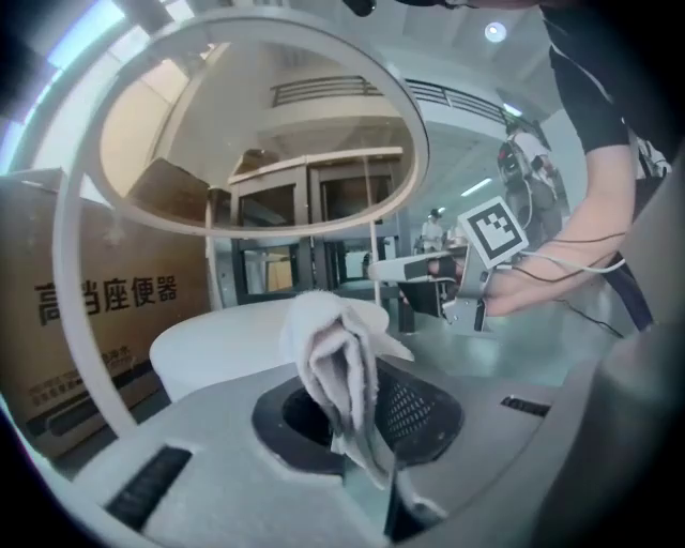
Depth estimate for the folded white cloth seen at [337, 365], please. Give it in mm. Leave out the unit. 83
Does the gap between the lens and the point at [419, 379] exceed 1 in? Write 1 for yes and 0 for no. 1
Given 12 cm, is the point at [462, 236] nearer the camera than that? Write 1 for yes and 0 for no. 0
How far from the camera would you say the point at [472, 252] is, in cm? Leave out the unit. 14.4
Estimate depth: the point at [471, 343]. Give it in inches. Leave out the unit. 18.4
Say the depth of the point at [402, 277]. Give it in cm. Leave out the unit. 19.1
